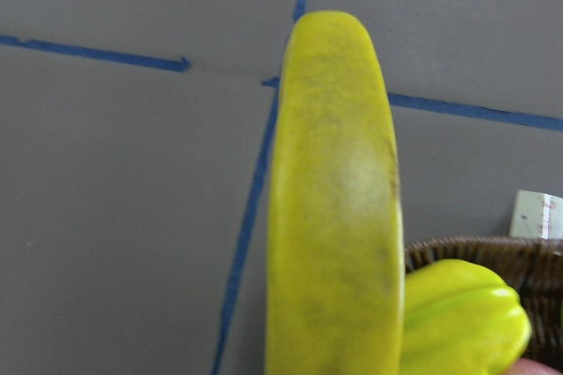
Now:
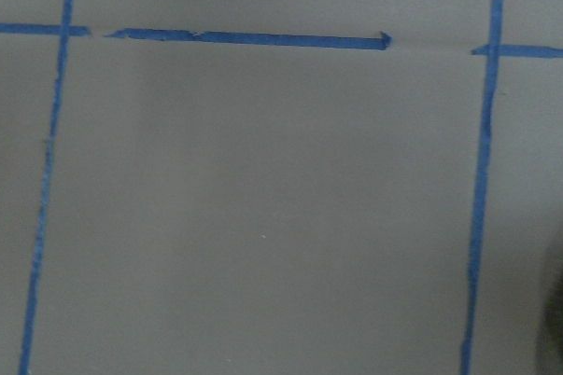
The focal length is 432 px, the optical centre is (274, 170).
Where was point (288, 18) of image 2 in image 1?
[103, 35]
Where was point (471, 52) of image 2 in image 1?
[261, 83]
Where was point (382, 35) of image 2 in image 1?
[182, 59]
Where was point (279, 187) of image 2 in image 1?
[54, 195]
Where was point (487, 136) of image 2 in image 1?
[262, 167]
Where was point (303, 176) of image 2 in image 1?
[79, 186]
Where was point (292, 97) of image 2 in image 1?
[88, 108]
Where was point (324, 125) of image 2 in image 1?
[111, 138]
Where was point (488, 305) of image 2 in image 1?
[232, 352]
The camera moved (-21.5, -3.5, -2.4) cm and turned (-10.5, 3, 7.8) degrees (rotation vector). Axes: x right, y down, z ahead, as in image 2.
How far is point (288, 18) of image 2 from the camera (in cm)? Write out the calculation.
In image 1: (103, 35)
Lens distortion: small
Without the rotation = (103, 35) rotated by (10.5, -3, -7.8) degrees = (38, -33)
Disparity in x = 38 - 288 = -250 px
Pixels from centre = 38 - 274 = -236 px
Depth = (focal length × move right - pixels from centre × move ahead) / disparity = (432 × (-21.5) - (-236) × (-2.4)) / (-250) = (-9288 - 566.4) / (-250) = -9854.4 / (-250) = 39.4 cm
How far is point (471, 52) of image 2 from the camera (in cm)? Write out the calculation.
In image 1: (261, 83)
Lens distortion: small
Without the rotation = (261, 83) rotated by (10.5, -3, -7.8) degrees = (219, 1)
Disparity in x = 219 - 471 = -252 px
Pixels from centre = 219 - 274 = -55 px
Depth = (focal length × move right - pixels from centre × move ahead) / disparity = (432 × (-21.5) - (-55) × (-2.4)) / (-252) = (-9288 - 132) / (-252) = -9420 / (-252) = 37.4 cm
